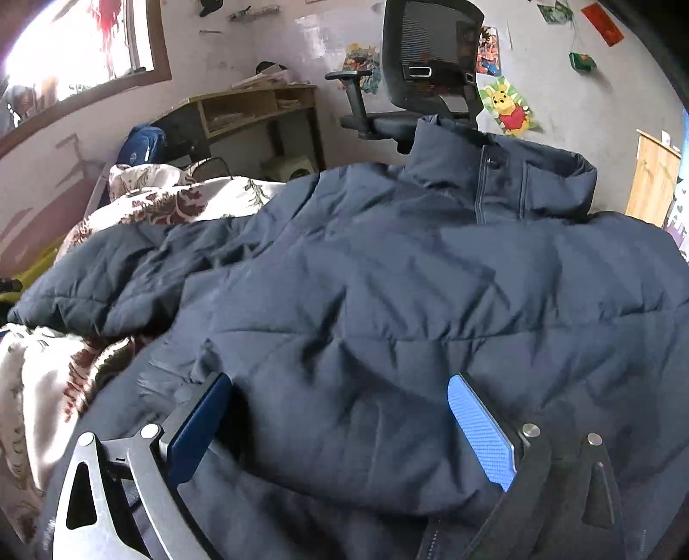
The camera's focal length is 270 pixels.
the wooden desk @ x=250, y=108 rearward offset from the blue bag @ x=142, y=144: 0.312 m
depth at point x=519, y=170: 0.223 m
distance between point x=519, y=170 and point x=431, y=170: 0.108 m
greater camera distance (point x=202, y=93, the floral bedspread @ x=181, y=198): point x=202, y=93
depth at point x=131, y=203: 0.328 m
